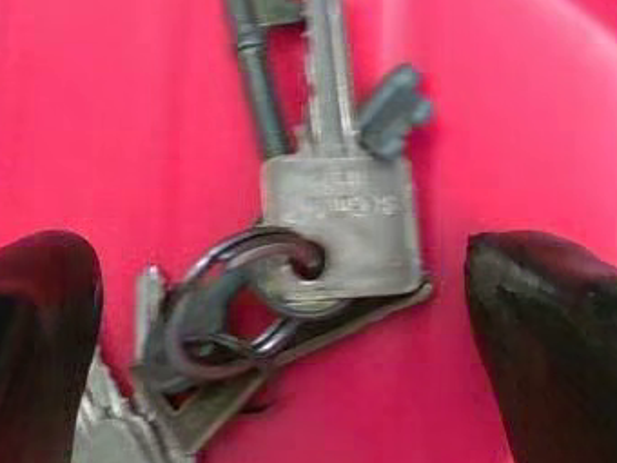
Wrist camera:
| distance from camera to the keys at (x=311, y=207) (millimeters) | 104 |
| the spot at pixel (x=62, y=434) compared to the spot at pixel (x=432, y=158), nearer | spot at pixel (x=62, y=434) |
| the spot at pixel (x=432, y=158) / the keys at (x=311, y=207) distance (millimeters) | 19 |
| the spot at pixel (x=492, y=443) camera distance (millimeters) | 100 |
